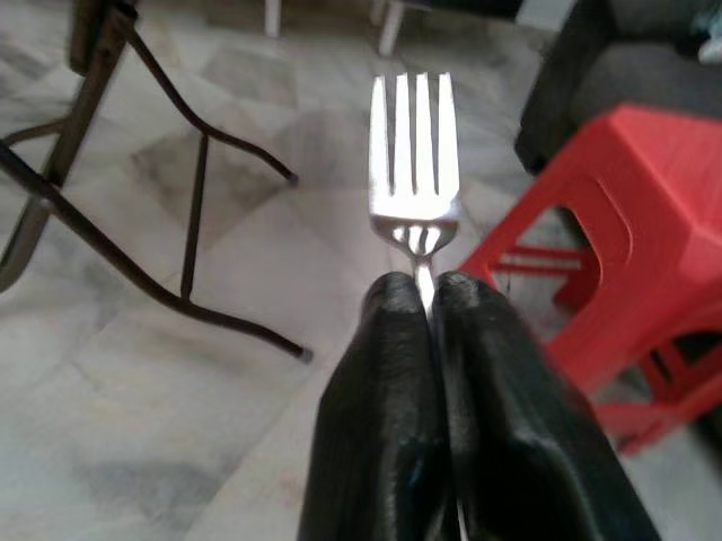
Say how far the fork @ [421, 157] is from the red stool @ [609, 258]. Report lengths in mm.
roughly 508 millimetres

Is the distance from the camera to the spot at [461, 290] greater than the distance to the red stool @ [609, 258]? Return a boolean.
false

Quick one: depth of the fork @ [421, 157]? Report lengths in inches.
The camera is 4.8 inches from the fork @ [421, 157].

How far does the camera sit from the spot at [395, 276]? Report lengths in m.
Maybe 0.088 metres.

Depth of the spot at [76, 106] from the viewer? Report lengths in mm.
The spot at [76, 106] sits about 536 millimetres away.

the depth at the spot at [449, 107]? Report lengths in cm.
Estimated at 12.8 centimetres.

